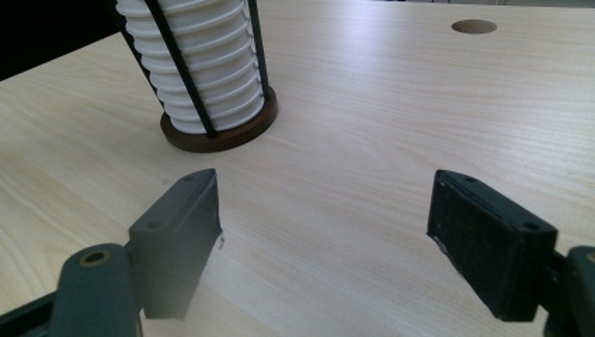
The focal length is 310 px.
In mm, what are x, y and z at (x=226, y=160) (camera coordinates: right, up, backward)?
(-55, 6, -239)

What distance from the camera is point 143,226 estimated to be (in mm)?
68

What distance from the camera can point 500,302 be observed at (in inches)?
2.75

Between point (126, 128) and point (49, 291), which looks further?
point (126, 128)

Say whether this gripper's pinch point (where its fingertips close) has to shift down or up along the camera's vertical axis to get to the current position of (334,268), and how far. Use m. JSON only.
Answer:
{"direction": "down", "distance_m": 0.047}

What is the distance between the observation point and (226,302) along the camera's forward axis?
6.13 inches

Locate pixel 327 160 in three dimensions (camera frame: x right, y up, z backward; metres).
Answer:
(0.022, 0.005, -0.224)

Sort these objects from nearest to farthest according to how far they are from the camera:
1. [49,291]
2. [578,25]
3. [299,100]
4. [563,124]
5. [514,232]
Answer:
[514,232] < [49,291] < [563,124] < [299,100] < [578,25]

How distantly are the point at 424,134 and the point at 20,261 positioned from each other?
0.945 ft

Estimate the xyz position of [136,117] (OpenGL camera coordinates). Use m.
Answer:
(-0.162, 0.051, -0.308)

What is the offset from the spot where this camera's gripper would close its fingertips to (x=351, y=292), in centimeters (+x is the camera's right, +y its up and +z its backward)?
(1.8, -5.5, -3.9)

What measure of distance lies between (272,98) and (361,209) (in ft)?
0.453

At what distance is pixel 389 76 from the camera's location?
0.993 feet

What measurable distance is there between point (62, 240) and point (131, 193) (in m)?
0.051

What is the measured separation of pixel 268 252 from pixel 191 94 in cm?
12.4

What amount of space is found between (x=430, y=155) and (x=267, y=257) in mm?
133

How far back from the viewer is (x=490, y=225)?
71 millimetres

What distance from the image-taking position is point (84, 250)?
0.212ft

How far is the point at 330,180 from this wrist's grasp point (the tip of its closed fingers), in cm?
9.8

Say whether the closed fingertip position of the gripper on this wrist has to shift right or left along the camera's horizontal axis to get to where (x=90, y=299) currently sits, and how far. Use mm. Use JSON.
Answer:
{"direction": "left", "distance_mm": 44}

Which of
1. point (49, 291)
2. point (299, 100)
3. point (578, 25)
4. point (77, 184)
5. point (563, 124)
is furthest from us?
point (578, 25)

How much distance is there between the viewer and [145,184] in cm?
23.1

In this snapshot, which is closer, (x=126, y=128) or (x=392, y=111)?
(x=392, y=111)

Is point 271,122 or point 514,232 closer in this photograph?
point 514,232

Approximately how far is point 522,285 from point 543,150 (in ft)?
0.606

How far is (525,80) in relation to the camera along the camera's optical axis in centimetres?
26.8

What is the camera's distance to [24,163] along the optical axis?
0.897 feet
